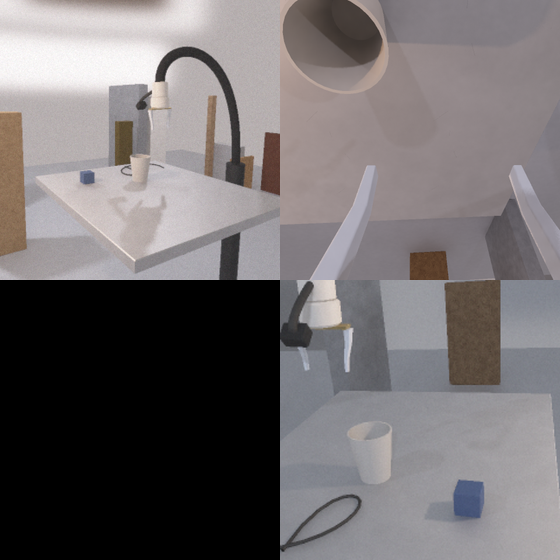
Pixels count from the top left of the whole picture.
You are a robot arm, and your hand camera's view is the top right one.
Does the surface at x=440, y=161 fall at a range of less than 310 mm from the camera? True or false?
false
Does the cup @ x=335, y=43 fall at a range of less than 400 mm from the camera? True or false?
true
Does the surface at x=314, y=210 fall at a range of less than 300 mm from the camera? True or false?
false
Does the surface at x=503, y=213 fall at a range of less than 5000 mm from the camera? True or false?
true
Does the surface at x=540, y=273 fall at a range of less than 3000 mm from the camera? True or false?
true
Does the surface at x=302, y=181 fall at a range of less than 200 mm from the camera? True or false?
false
